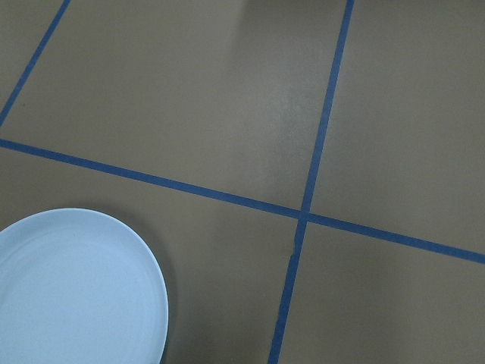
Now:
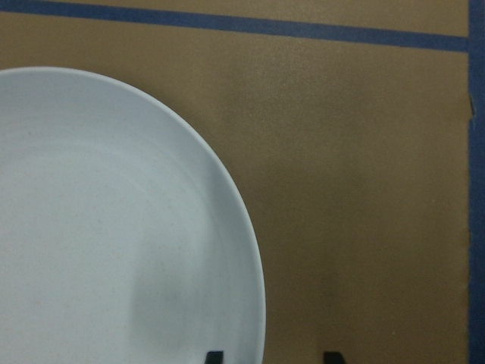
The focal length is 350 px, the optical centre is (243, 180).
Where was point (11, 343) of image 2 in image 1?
[50, 340]
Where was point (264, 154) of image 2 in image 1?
[187, 259]
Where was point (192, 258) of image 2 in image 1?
[142, 309]
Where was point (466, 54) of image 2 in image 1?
[297, 219]
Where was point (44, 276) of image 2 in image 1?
[70, 308]
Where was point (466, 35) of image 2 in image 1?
[299, 209]
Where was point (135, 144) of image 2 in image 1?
[124, 248]
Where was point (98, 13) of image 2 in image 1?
[117, 172]
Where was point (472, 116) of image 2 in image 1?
[293, 253]
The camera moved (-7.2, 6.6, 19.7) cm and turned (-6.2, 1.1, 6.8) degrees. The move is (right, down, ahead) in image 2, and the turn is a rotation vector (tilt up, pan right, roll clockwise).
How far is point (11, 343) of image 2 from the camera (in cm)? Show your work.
In image 1: (50, 340)
Lens distortion: small
Without the rotation = (50, 340) rotated by (6.2, -1.1, -6.8) degrees = (68, 319)
Parallax in x = 68 - 11 = 57 px
Pixels from centre = 68 - 243 = -175 px
Depth = (focal length * move right - pixels from centre * move ahead) / parallax = (350 * (-7.2) - (-175) * 19.7) / 57 = (-2520 - (-3447.5)) / 57 = 927.5 / 57 = 16.3 cm
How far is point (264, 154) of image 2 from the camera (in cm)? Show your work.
In image 1: (187, 259)
Lens distortion: small
Without the rotation = (187, 259) rotated by (6.2, -1.1, -6.8) degrees = (189, 227)
Parallax in x = 189 - 264 = -75 px
Pixels from centre = 189 - 243 = -54 px
Depth = (focal length * move right - pixels from centre * move ahead) / parallax = (350 * (-7.2) - (-54) * 19.7) / (-75) = (-2520 - (-1063.8)) / (-75) = -1456.2 / (-75) = 19.4 cm
